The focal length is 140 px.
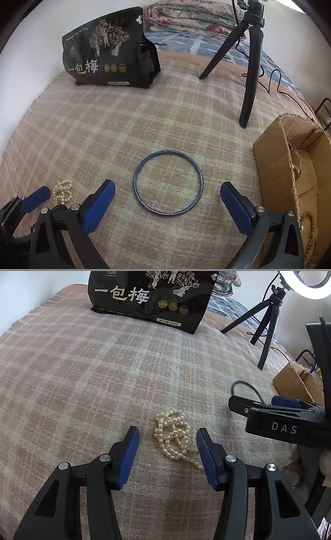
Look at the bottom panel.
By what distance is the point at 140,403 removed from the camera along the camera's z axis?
14.1 cm

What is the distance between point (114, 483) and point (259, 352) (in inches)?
16.52

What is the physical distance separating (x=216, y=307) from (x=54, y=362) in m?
0.690

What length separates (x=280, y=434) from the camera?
8.1 cm

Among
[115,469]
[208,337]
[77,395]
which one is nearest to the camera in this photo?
[115,469]

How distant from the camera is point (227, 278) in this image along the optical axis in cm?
62.6

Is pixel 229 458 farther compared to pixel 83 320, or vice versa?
pixel 83 320

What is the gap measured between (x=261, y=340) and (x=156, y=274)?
16.44 inches

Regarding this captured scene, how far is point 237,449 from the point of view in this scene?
0.137m

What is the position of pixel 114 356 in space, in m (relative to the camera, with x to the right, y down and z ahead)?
(-0.064, -0.060, 0.166)

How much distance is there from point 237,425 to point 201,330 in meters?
0.217

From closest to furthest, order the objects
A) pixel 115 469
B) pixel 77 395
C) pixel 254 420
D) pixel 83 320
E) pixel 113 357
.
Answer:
1. pixel 115 469
2. pixel 254 420
3. pixel 77 395
4. pixel 113 357
5. pixel 83 320

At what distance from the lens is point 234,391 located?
18.8 cm

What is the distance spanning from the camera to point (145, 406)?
14.0cm

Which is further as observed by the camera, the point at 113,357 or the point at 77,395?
the point at 113,357

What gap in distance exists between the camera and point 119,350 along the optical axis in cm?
17.4

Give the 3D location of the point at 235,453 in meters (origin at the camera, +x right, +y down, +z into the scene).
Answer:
(0.072, 0.052, 0.134)

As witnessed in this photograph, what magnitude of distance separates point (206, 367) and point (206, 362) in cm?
1.3

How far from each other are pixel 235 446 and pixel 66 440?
0.165 metres

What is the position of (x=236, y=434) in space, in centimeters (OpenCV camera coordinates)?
(8.0, 3.4, 14.8)

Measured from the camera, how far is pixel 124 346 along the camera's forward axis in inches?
7.11

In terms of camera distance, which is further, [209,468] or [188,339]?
[188,339]

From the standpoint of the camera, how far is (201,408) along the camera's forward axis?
0.157 m
